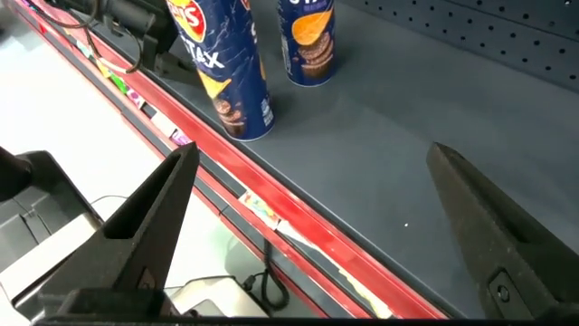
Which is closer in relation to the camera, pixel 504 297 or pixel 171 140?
pixel 504 297

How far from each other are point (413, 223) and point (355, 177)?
0.233 ft

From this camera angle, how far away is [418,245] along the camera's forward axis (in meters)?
0.267

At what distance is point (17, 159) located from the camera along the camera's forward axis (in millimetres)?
506

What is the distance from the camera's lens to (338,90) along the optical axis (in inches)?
14.90

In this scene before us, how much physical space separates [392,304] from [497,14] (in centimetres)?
34.5

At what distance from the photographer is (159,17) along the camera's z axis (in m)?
0.313

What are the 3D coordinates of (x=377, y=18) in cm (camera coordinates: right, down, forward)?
(13.7, -22.0, 44.3)

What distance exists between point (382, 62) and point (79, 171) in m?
1.687

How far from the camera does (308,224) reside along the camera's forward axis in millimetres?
307

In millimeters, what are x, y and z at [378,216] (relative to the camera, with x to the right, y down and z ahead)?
(88, 50, 285)

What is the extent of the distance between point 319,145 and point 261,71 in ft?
0.357

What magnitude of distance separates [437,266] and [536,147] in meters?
0.178

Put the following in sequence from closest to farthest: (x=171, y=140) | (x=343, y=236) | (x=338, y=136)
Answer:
1. (x=343, y=236)
2. (x=338, y=136)
3. (x=171, y=140)

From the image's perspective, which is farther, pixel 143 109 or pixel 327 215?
pixel 143 109

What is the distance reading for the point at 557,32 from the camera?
315 millimetres

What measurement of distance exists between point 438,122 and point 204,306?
0.905 m

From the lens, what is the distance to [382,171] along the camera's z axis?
311 millimetres

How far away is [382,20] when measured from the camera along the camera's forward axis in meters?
0.440

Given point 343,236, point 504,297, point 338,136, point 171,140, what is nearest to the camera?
point 504,297

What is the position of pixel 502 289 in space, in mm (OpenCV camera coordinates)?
(56, 32, 76)

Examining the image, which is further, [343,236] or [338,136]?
[338,136]

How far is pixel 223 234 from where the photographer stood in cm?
127.5
